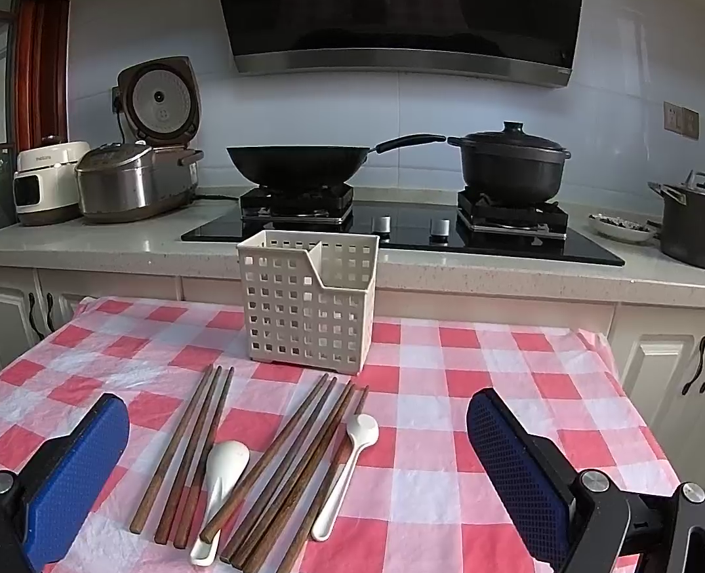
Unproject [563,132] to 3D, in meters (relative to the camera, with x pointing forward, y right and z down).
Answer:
(1.018, 0.634, -0.445)

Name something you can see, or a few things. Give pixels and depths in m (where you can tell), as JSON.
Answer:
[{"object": "bench", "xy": [494, 507]}, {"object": "white soup spoon", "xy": [221, 484], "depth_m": 0.283}, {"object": "cream plastic caddy", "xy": [307, 303], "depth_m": 0.444}, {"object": "lidded black pot", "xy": [510, 166], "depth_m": 0.710}, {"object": "black wok", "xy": [297, 162], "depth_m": 0.736}]

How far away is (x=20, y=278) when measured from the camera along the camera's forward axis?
2.261 feet

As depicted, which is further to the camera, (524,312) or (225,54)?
(225,54)

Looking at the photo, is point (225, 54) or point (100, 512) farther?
point (225, 54)

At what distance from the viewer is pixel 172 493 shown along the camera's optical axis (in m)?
0.273

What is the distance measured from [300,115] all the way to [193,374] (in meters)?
0.868

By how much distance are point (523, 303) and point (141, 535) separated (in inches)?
22.41

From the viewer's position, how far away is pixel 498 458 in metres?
0.094

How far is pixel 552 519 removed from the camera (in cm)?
6.7

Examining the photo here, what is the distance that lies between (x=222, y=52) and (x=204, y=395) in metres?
1.045

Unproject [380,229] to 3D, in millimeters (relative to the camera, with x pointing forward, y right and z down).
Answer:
(674, 48, -96)

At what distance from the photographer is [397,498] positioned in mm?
294

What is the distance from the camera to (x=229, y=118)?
1.097 m

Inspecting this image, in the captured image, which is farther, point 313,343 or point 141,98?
point 141,98

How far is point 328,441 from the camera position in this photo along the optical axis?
13.93 inches

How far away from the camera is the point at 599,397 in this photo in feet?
1.354

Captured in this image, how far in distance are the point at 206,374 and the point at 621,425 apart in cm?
48.3
